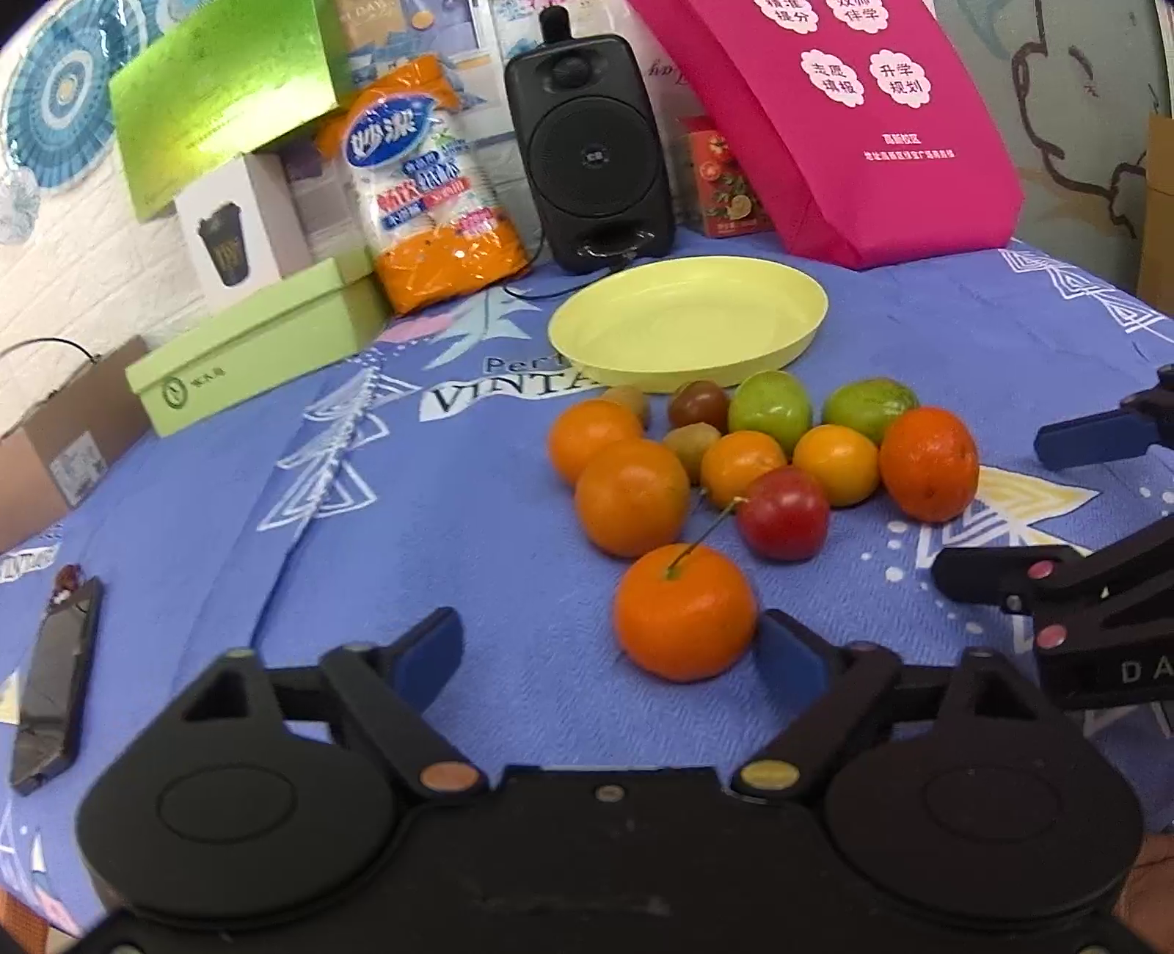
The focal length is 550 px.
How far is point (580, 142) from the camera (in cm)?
42.3
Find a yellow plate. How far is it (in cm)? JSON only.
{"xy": [662, 326], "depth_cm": 36.6}
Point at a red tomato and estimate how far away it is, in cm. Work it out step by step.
Pixel: (784, 518)
Opposite edges: (764, 557), (807, 474)
Size in the image = √((807 - 764)² + (557 - 474)²) = 93 px
Real size ≈ 3.2 cm
Distance = focal length × real size / size in the image = 550 × 3.2 / 93 = 18.9 cm
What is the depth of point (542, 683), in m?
0.17
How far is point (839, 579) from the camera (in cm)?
16.8
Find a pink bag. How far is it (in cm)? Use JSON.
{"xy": [858, 124], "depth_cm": 37.6}
